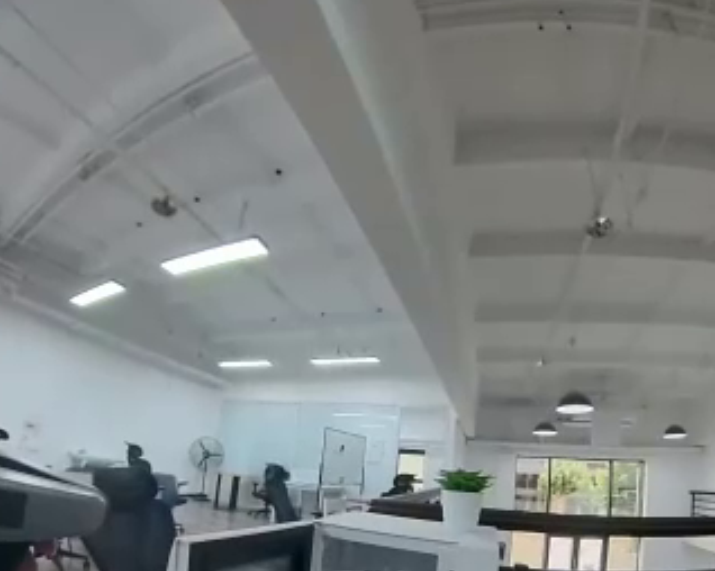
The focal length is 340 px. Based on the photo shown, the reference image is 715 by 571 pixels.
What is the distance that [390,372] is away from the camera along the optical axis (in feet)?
22.331

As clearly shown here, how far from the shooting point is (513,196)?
11.528ft

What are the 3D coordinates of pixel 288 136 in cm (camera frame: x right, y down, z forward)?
(-61.3, -137.9, 319.8)

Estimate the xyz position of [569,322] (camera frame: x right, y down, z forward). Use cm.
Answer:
(335.0, 40.9, 491.3)

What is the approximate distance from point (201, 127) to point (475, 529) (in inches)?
142.03

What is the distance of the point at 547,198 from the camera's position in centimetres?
342.9

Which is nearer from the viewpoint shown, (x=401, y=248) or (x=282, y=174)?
(x=401, y=248)

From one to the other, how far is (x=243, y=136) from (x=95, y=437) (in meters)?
5.563

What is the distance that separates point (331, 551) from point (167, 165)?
3.889 meters

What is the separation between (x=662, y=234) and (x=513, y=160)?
2259mm

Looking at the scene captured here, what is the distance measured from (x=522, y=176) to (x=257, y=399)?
635.7 centimetres

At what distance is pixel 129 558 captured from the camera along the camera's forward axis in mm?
910

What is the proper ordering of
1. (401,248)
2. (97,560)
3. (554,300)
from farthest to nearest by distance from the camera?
(554,300), (401,248), (97,560)

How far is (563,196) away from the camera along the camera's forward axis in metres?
3.342

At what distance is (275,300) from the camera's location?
6.096 meters

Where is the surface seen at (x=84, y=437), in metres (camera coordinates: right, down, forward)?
(-4.878, 2.257, 4.694)

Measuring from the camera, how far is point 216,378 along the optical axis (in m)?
6.948

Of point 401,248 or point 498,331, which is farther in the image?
point 498,331

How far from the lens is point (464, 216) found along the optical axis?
391.8 centimetres

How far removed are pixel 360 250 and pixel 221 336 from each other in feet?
14.327

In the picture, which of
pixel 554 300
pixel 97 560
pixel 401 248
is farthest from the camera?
pixel 554 300

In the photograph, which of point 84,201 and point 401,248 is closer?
point 401,248

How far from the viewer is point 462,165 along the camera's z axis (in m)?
2.988
